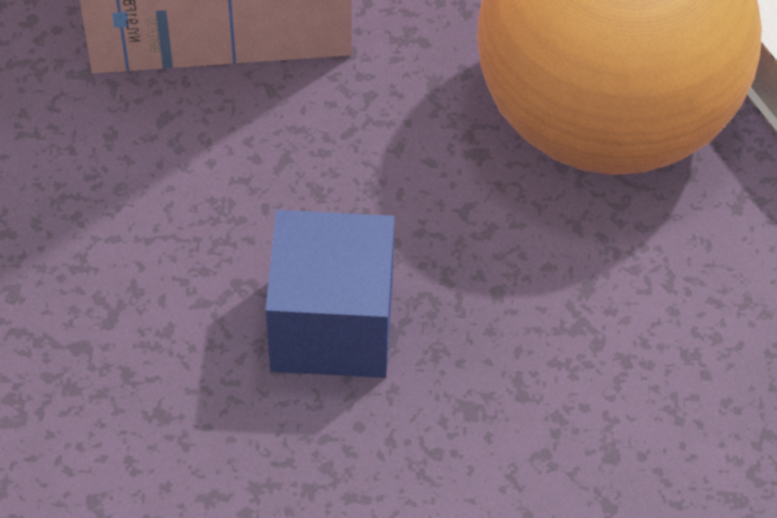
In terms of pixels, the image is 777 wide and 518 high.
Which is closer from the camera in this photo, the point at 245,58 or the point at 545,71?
the point at 545,71

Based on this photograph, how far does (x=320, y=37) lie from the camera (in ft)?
1.670

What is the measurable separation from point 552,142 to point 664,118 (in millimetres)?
27

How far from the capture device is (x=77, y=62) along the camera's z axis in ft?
1.688

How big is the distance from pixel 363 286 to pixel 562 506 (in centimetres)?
6.3

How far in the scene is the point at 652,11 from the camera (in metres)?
0.453

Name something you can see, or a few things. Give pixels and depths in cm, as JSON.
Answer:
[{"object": "block", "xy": [330, 294], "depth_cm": 44.9}]

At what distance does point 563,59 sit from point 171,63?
105 millimetres

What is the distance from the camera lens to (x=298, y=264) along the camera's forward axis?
45.3 centimetres

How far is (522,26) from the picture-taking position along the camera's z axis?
461 millimetres

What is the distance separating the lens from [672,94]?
0.457 m

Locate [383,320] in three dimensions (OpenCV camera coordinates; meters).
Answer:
(-0.001, 0.013, 0.447)

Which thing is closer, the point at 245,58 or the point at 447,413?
the point at 447,413

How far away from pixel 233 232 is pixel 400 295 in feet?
0.137

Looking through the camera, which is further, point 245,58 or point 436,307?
point 245,58

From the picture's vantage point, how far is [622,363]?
47.0 centimetres

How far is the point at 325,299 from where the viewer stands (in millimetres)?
448

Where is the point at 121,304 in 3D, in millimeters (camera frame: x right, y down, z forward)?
(-60, 10, 477)
